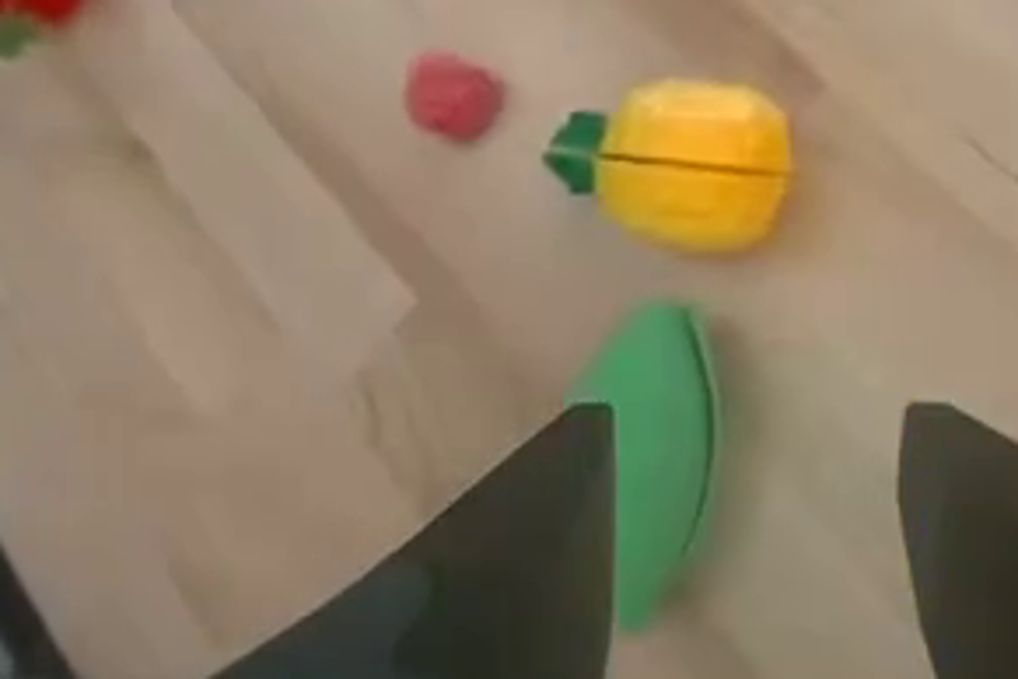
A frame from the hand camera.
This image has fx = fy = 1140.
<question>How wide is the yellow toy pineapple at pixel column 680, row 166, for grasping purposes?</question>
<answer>4.4 cm</answer>
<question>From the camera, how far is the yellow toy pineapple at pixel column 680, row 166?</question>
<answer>30.5 cm</answer>
